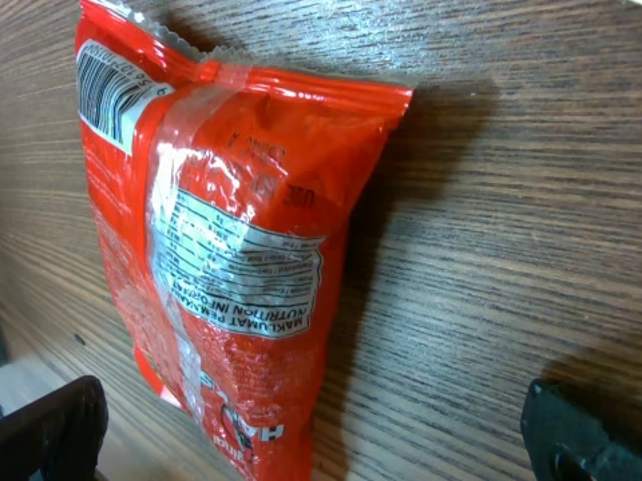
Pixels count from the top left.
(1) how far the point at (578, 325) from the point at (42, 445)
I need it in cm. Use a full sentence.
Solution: The distance from the point at (578, 325) to the point at (42, 445) is 10.2 centimeters.
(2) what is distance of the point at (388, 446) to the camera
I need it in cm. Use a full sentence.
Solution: From the viewpoint of this photo, the point at (388, 446) is 13.3 centimeters away.
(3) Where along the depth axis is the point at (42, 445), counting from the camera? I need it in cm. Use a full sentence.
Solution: The estimated depth of the point at (42, 445) from the camera is 7.3 centimeters.
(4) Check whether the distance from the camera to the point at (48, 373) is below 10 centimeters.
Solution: no
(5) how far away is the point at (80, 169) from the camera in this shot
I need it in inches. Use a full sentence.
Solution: The point at (80, 169) has a depth from the camera of 8.0 inches.
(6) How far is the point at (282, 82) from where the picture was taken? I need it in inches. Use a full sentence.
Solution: The estimated depth of the point at (282, 82) from the camera is 3.5 inches.
